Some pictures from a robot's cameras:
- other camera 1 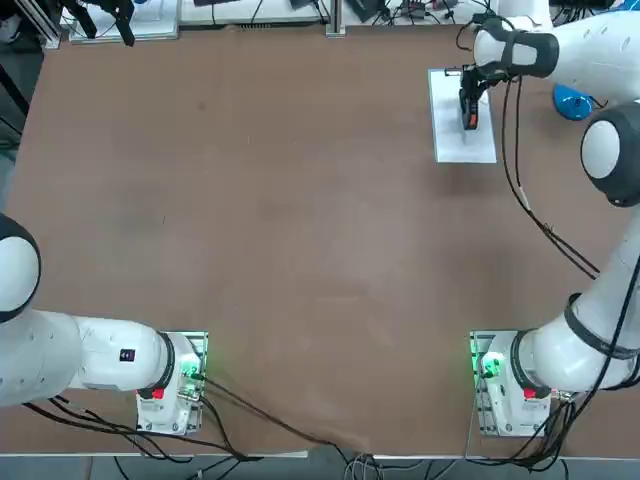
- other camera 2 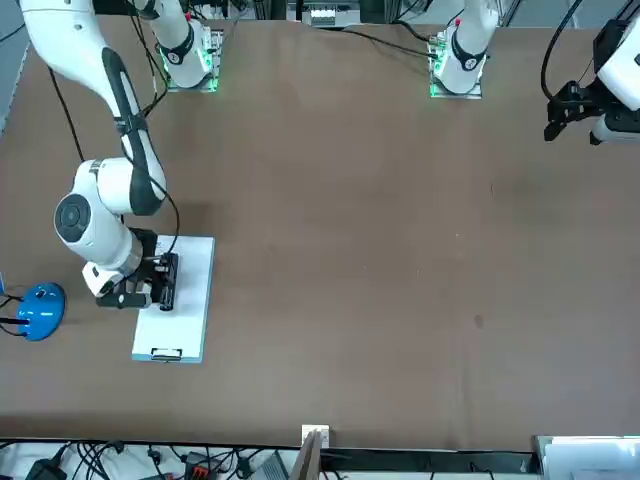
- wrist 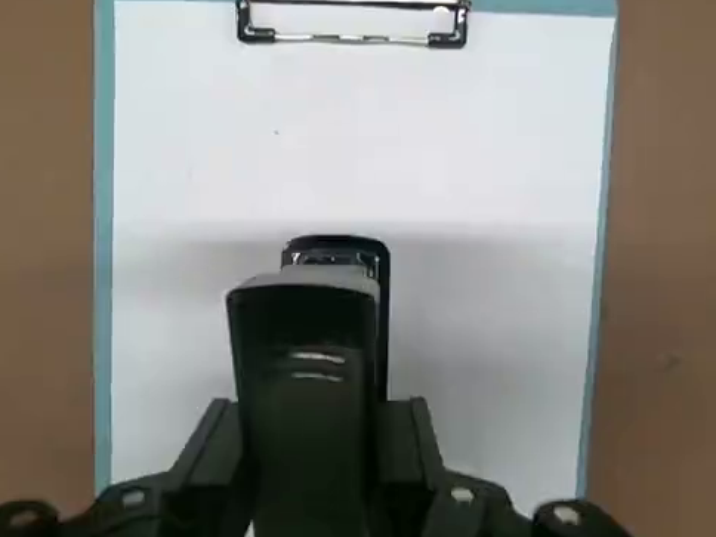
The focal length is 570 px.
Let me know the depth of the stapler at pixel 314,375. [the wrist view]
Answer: The stapler at pixel 314,375 sits about 121mm away.
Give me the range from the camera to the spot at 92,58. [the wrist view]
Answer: It's about 242mm away.
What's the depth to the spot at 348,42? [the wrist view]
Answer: It's 235mm away.
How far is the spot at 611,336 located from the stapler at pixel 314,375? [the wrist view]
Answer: Just about 179mm.
